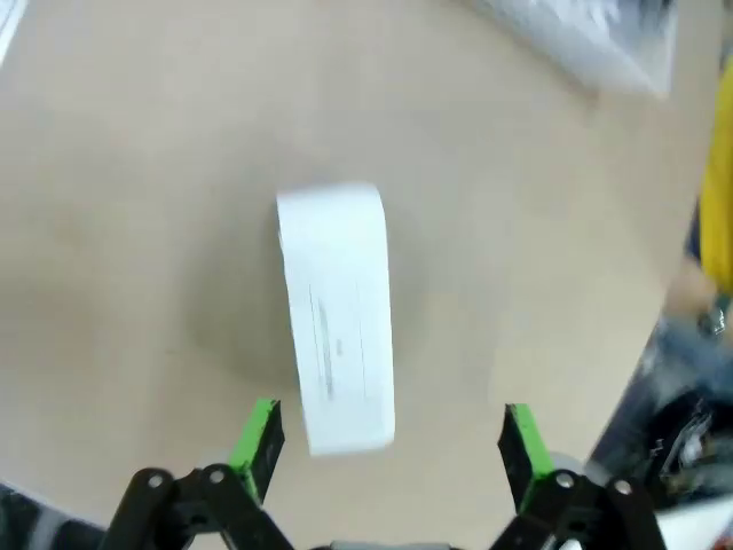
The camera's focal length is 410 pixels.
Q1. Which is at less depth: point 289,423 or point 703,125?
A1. Point 289,423

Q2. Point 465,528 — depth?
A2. 0.354 metres

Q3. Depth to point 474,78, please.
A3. 0.247 metres

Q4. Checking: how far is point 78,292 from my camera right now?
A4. 0.219 metres

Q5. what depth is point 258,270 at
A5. 0.246 metres

